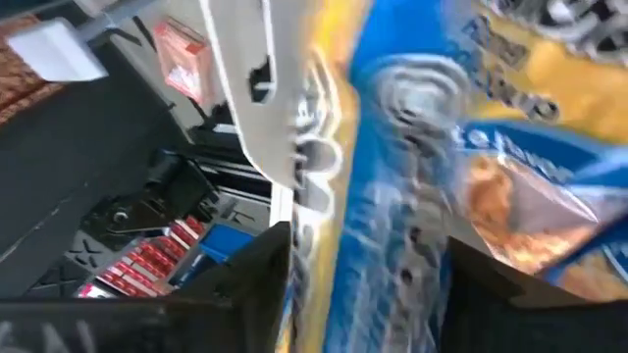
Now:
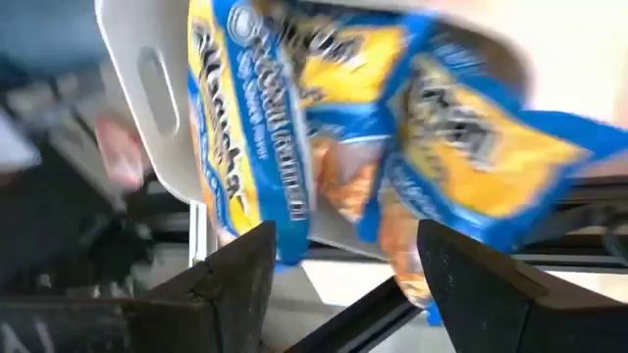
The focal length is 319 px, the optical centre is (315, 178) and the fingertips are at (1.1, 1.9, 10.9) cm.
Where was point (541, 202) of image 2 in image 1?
out of view
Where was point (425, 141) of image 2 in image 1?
out of view
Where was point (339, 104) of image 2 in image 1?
[589, 138]
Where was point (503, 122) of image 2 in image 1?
out of view
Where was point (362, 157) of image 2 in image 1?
[582, 215]
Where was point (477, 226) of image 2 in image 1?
out of view
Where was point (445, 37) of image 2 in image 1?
out of view
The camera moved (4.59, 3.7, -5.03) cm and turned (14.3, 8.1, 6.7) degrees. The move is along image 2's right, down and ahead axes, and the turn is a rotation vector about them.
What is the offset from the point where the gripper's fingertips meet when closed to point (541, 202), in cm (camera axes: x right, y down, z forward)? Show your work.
Match in image 1: out of view, so can't triangulate
Depth by eye ≈ 9.9 cm
Right of the camera = (x - centre x) * depth / focal length = (541 - 315) * 9.9 / 319 = 7.0 cm
Down from the camera = (y - centre y) * depth / focal length = (202 - 178) * 9.9 / 319 = 0.7 cm
From the fingertips = (right, down, depth) - fingertips = (7.0, 0.7, 9.9) - (1.1, 1.9, 10.9) = (5.9, -1.2, -1.0) cm
Between the fingers? no
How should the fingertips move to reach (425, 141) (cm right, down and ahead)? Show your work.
Match in image 1: out of view, so can't triangulate
Depth by eye ≈ 12.8 cm
Right of the camera = (x - centre x) * depth / focal length = (425 - 315) * 12.8 / 319 = 4.4 cm
Down from the camera = (y - centre y) * depth / focal length = (141 - 178) * 12.8 / 319 = -1.5 cm
From the fingertips = (right, down, depth) - fingertips = (4.4, -1.5, 12.8) - (1.1, 1.9, 10.9) = (3.3, -3.4, 1.9) cm
Between the fingers? no
